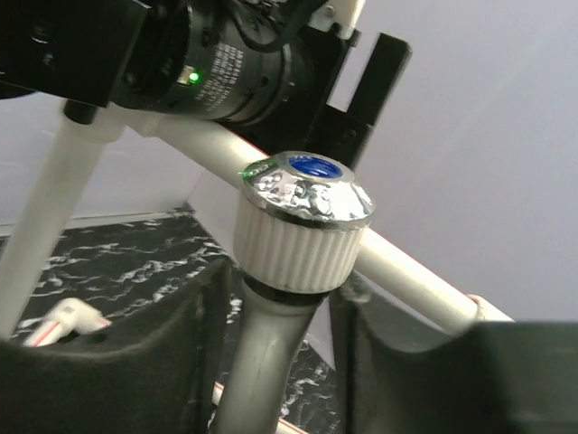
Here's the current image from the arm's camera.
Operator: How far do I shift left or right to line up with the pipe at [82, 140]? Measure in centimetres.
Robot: 10.6 to the left
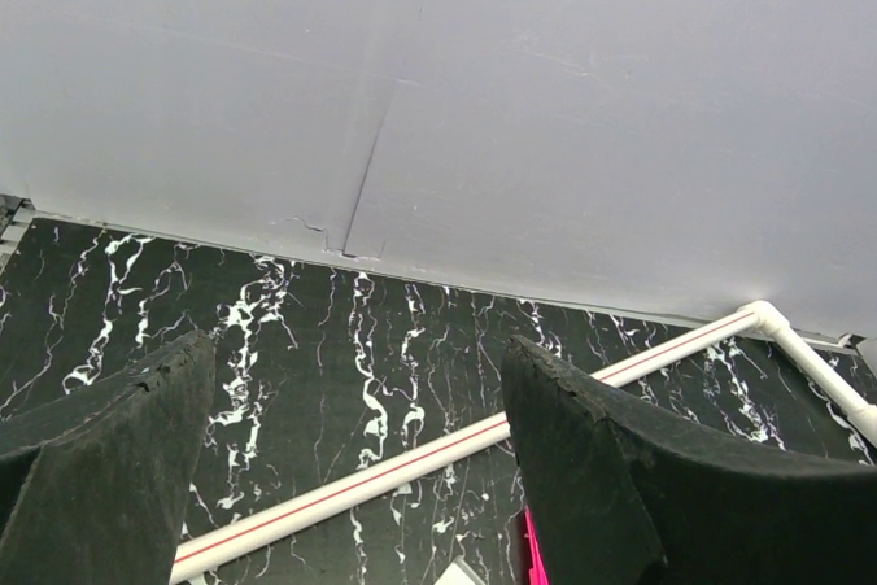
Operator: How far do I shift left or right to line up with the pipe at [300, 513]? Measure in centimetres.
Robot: 5.1 to the left
